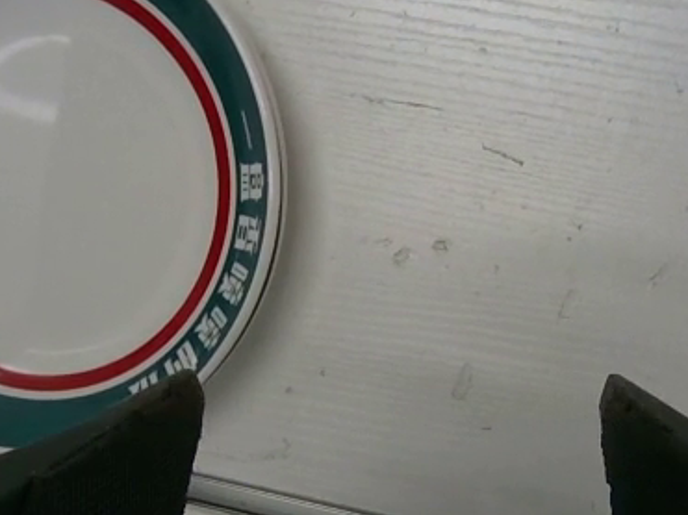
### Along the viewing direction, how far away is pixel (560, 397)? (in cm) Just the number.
25.7

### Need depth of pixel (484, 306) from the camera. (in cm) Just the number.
26.3

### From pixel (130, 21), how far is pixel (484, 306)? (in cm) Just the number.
16.6

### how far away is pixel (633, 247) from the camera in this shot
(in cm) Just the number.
24.9

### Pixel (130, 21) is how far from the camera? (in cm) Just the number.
28.1

